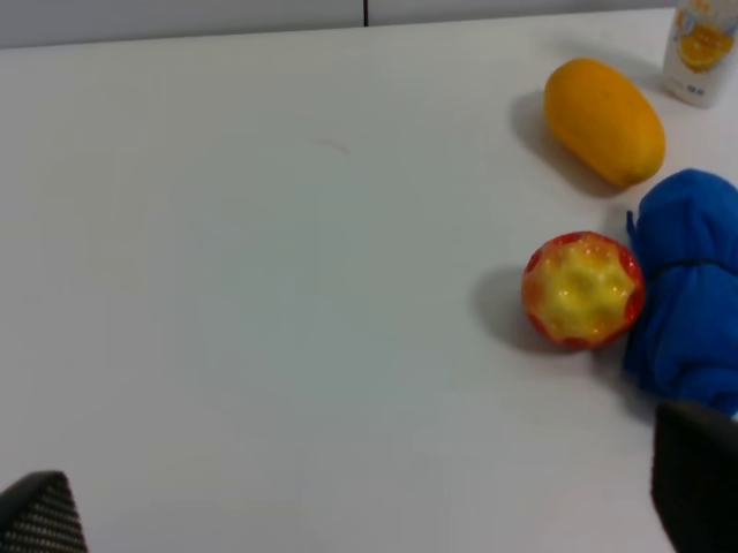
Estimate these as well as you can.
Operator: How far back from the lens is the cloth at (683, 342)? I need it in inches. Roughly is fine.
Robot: 15 in
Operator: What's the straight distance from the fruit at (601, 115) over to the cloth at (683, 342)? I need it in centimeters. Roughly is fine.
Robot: 19 cm
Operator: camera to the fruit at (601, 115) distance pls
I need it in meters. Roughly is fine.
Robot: 0.50 m
